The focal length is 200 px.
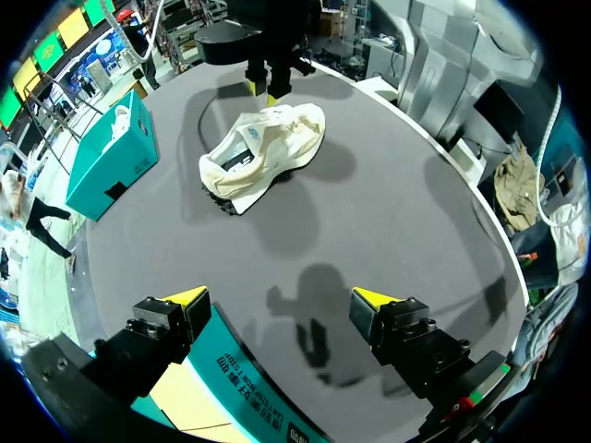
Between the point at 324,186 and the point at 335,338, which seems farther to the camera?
the point at 324,186

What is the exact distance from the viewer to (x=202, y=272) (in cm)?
31.3

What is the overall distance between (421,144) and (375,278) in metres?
0.363

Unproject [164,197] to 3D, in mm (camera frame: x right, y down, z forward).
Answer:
(-283, -52, 378)

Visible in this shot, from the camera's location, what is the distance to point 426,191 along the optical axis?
33.9 cm

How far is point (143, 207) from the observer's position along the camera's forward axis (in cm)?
37.5

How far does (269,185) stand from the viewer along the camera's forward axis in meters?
0.365

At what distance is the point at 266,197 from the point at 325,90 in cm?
39.0

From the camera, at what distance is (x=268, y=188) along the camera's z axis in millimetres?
363

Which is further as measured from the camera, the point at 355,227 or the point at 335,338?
the point at 355,227

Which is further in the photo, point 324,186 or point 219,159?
point 324,186

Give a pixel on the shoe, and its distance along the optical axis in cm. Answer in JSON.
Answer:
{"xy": [264, 153], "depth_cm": 29.7}

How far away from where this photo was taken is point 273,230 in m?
0.332

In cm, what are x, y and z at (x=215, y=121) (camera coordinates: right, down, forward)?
(-20.1, -27.1, 45.5)

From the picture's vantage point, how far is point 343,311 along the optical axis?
0.904ft

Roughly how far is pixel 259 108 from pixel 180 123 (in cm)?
25.5

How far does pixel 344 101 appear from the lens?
453mm
